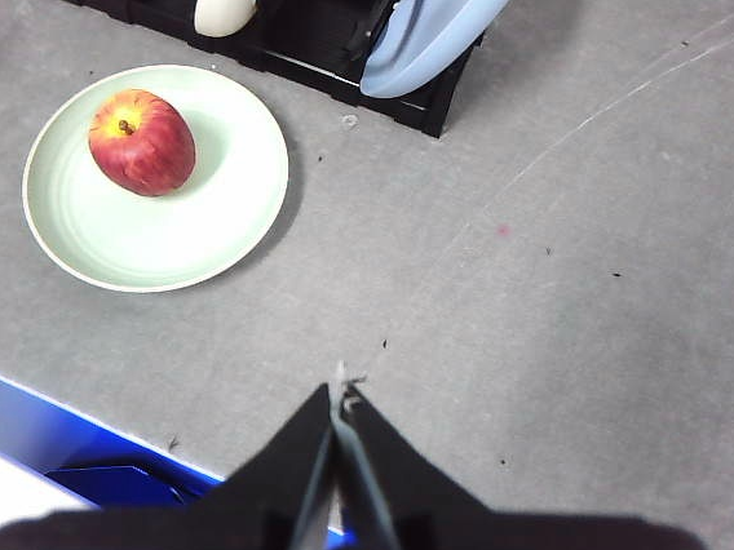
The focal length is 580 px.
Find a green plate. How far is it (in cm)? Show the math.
Position in the image: (119, 239)
Endpoints: (23, 178), (287, 178)
Size in the image = 287 − 23 = 264 px
True size ≈ 19.8 cm
Depth = focal length × true size / size in the image = 580 × 19.8 / 264 = 43.5 cm
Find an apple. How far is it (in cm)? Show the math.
Position in the image: (142, 146)
Endpoints: (121, 186), (164, 100)
Size in the image = √((164 − 121)² + (186 − 100)²) = 96 px
True size ≈ 6.8 cm
Depth = focal length × true size / size in the image = 580 × 6.8 / 96 = 41.1 cm
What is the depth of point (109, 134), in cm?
40.3
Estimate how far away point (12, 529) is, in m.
0.055
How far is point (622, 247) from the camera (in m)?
0.454
